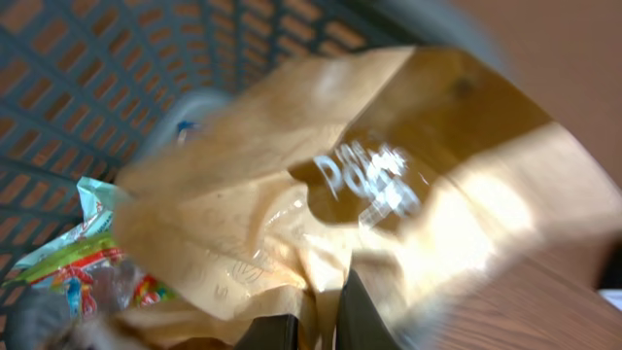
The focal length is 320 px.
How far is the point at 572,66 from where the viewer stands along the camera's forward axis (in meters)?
0.42

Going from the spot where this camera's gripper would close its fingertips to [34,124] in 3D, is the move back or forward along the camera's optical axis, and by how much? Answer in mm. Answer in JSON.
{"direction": "forward", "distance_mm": 159}

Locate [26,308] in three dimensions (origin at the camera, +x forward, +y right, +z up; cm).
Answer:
(32.4, -29.6, -13.7)

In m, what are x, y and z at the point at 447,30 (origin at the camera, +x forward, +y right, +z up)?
(0.178, 0.077, 0.083)

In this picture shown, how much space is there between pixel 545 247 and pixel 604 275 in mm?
102

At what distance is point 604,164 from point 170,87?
607 mm

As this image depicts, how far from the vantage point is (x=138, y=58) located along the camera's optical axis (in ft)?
1.00

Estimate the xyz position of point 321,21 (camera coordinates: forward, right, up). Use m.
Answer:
(0.227, 0.006, 0.111)

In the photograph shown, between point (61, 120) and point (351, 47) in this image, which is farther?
point (61, 120)

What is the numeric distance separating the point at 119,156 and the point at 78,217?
8.3 cm

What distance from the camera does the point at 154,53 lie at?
31.9cm

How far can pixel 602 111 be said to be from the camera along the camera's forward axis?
41.8 centimetres

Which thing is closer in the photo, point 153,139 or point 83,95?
point 83,95

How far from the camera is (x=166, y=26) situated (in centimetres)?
30.3

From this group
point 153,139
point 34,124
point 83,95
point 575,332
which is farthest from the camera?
point 575,332

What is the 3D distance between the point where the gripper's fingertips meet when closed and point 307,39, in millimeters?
212

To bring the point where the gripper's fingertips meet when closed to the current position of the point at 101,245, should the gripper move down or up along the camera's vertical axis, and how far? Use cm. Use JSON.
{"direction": "down", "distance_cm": 4.2}

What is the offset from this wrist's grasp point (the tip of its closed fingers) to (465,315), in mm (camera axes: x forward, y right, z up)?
(340, 212, -160)

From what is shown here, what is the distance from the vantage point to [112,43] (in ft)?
0.88

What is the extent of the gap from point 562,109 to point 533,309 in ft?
0.94

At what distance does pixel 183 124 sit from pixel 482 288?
1.537ft

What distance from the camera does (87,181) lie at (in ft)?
1.12

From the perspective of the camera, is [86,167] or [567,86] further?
[567,86]

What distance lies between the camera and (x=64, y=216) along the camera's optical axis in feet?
1.11

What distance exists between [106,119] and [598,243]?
0.69 metres

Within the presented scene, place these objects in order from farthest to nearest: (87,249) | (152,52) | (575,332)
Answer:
(575,332) → (87,249) → (152,52)

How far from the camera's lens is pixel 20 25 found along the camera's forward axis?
0.20 meters
